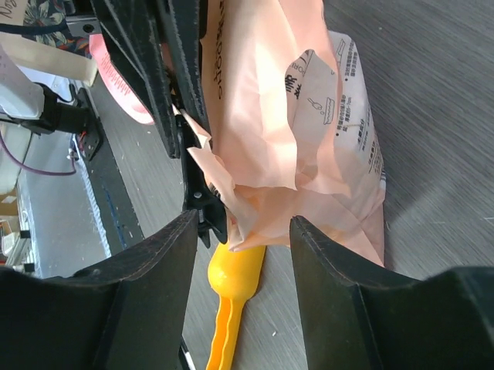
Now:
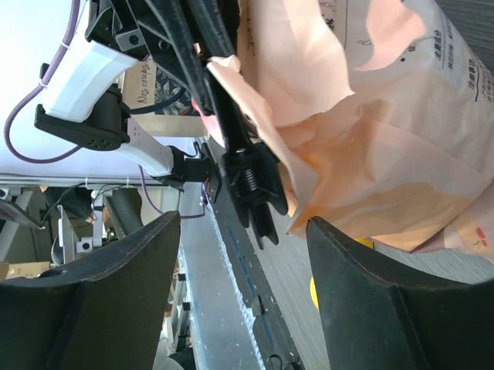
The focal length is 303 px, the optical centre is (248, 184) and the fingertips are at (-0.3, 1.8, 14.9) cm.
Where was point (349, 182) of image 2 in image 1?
[279, 213]
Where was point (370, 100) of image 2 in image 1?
[308, 158]
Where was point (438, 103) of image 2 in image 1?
[350, 175]
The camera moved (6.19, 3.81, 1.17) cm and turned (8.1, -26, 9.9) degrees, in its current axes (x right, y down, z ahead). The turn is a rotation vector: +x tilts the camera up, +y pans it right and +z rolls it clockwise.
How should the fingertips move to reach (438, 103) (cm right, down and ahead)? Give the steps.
Same point in image 1: (350, 175)
Lens distortion: small
Without the rotation = (350, 175) rotated by (-8.1, 26, -9.9) degrees = (546, 185)
Shift in x = 546 - 438 = 108 px
Pixels from centre = 546 - 248 = 298 px
Depth = (focal length * move right - pixels from centre * move ahead) / shift = (303 * 6.19 - 298 * 1.17) / 108 = (1875.57 - 348.66) / 108 = 1526.91 / 108 = 14.1 cm
Right of the camera = (x - centre x) * depth / focal length = (438 - 248) * 14.1 / 303 = 8.8 cm
Down from the camera = (y - centre y) * depth / focal length = (103 - 184) * 14.1 / 303 = -3.8 cm
From the fingertips = (right, down, depth) - fingertips = (8.8, -3.8, 14.1) - (-0.3, 1.8, 14.9) = (9.1, -5.6, -0.8) cm
Between the fingers? no
